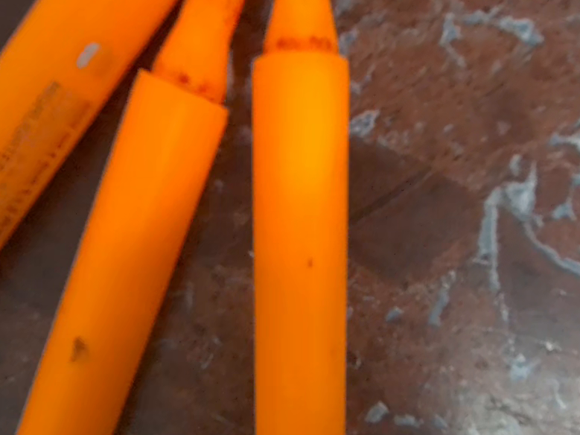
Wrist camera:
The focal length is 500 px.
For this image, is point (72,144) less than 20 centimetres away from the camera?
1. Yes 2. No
1.

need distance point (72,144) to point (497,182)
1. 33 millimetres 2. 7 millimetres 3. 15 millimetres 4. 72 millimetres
4.

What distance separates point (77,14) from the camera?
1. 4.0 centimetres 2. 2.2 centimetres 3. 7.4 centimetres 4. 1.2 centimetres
3.

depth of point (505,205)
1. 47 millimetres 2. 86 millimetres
2.

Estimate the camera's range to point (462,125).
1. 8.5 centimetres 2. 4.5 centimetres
1.

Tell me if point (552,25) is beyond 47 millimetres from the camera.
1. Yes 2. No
1.

